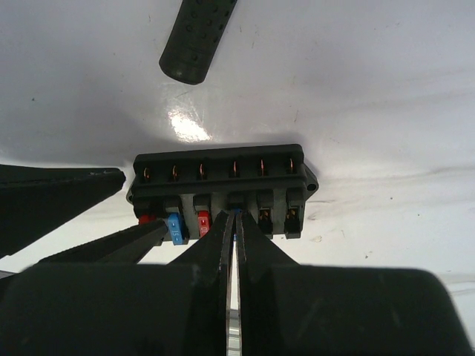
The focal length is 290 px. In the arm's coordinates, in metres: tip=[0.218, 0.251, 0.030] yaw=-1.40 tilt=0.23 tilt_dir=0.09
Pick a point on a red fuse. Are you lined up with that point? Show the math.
Red fuse: at (203, 215)
Going straight down, the gripper lands at: (228, 206)
Offset right in the picture ≈ -0.013 m
Offset up in the picture ≈ -0.004 m
Picture right, in the arm's axes = (cos(yaw), sin(yaw)) = (cos(-1.40), sin(-1.40)) = (0.170, -0.985)
Picture up, in the arm's axes = (-sin(yaw), cos(yaw)) = (0.985, 0.170)
Move = offset right × picture right + offset up × picture up = -0.013 × (0.170, -0.985) + (-0.004) × (0.985, 0.170) = (-0.006, 0.012) m
New position = tip + move = (0.218, 0.251) + (-0.006, 0.012) = (0.212, 0.263) m
Distance to move = √((-0.006)² + 0.012²) = 0.013 m
Lined up (within 0.02 m)? 0.013 < 0.02, so yes
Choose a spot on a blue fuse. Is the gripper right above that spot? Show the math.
Blue fuse: at (175, 222)
Going straight down, the gripper lands at: (228, 206)
Offset right in the picture ≈ -0.028 m
Offset up in the picture ≈ -0.004 m
Picture right, in the arm's axes = (cos(yaw), sin(yaw)) = (cos(-1.40), sin(-1.40)) = (0.170, -0.985)
Picture up, in the arm's axes = (-sin(yaw), cos(yaw)) = (0.985, 0.170)
Move = offset right × picture right + offset up × picture up = -0.028 × (0.170, -0.985) + (-0.004) × (0.985, 0.170) = (-0.009, 0.027) m
New position = tip + move = (0.218, 0.251) + (-0.009, 0.027) = (0.209, 0.278) m
Distance to move = √((-0.009)² + 0.027²) = 0.028 m
Lined up (within 0.02 m)? 0.028 ≥ 0.02, so no
